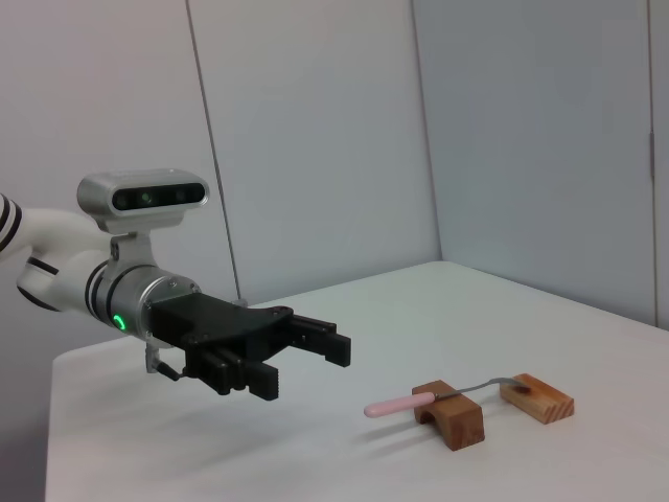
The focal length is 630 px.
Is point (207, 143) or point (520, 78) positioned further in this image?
point (207, 143)

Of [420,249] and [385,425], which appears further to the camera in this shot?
[420,249]

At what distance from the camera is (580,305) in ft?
2.452

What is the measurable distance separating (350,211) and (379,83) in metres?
0.195

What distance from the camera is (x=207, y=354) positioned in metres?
0.399

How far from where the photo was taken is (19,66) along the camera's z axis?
78.5 centimetres

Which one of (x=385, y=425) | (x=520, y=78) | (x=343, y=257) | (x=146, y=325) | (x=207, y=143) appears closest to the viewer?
(x=146, y=325)

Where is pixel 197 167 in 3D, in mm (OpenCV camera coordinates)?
(-200, -117, 877)

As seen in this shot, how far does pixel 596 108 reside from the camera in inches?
26.48

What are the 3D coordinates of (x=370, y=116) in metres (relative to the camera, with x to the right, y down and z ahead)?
(0.043, -0.203, 0.946)

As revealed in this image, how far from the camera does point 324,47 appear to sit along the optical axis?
2.968 ft

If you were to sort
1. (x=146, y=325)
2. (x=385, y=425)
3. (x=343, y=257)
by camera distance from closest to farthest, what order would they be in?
(x=146, y=325)
(x=385, y=425)
(x=343, y=257)

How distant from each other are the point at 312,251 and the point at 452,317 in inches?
10.76

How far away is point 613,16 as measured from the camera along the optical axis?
627mm

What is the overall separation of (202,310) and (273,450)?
0.478ft

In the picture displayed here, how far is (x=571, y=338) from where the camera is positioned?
0.664 metres

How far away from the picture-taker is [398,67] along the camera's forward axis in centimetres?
94.7

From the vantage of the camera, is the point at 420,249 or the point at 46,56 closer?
the point at 46,56

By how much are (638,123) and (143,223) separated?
47.9 cm

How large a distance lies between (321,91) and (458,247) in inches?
12.29

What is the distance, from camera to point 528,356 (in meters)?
0.635

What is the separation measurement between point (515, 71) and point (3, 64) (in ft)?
2.042

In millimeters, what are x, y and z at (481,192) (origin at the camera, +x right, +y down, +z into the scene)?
(195, -83, 887)
